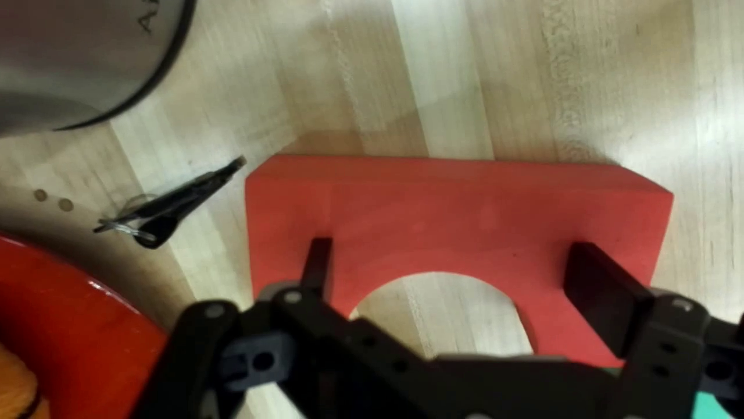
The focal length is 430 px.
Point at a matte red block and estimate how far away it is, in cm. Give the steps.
Pixel: (484, 220)
Edge pixels: (246, 195), (651, 274)
Apparent span = √((651 - 246)² + (274 - 195)²) = 413 px
True span ≈ 15.2 cm
Distance = focal length · true span / apparent span = 430 · 15.2 / 413 = 15.8 cm
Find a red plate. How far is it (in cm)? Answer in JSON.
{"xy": [86, 342], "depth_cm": 23.2}
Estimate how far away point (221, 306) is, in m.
0.106
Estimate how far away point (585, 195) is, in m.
0.149
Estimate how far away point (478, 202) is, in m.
0.153
